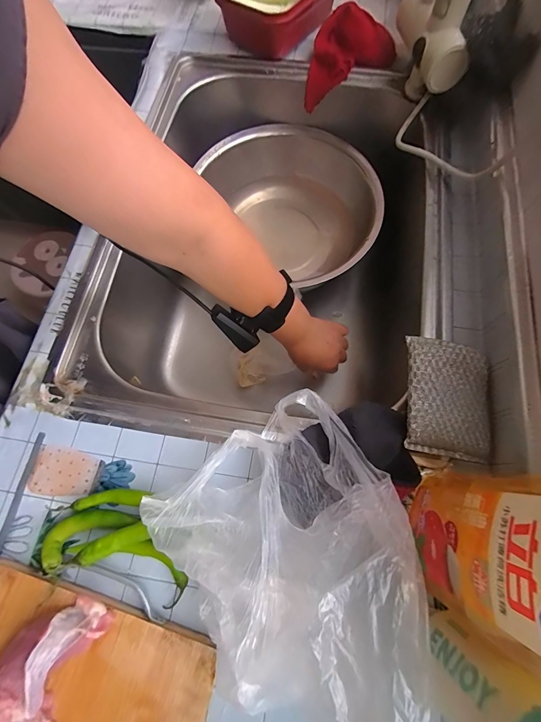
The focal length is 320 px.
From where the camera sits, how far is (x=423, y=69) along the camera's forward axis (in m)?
0.470

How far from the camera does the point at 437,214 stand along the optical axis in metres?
0.434

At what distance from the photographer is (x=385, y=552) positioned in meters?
0.232

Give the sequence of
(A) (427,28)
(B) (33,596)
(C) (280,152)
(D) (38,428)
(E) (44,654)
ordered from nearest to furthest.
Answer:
(E) (44,654) → (B) (33,596) → (D) (38,428) → (A) (427,28) → (C) (280,152)

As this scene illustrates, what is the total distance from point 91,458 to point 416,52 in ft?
2.341

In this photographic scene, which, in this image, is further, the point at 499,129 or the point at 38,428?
the point at 499,129

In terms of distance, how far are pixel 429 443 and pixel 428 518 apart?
0.073m

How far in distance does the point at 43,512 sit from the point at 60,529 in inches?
1.48

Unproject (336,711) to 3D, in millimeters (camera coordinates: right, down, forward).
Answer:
(45, 236, 218)

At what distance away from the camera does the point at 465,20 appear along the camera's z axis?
443 millimetres

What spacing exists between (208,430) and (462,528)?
0.786 feet

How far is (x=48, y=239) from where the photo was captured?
105.0 cm

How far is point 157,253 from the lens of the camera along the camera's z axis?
29.0cm

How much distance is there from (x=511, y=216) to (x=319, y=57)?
0.414 m

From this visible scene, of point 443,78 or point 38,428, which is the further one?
point 443,78

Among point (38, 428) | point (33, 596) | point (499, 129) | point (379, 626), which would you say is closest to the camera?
point (379, 626)

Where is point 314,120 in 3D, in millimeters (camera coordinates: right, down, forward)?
(81, -437, 589)

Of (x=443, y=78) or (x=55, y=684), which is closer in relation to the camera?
(x=55, y=684)

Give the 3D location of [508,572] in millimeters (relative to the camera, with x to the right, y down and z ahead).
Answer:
(129, 114, 175)

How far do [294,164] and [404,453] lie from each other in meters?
0.573

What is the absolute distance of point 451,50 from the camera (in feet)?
1.402

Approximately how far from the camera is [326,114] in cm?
58.0

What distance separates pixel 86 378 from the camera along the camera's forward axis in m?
0.376
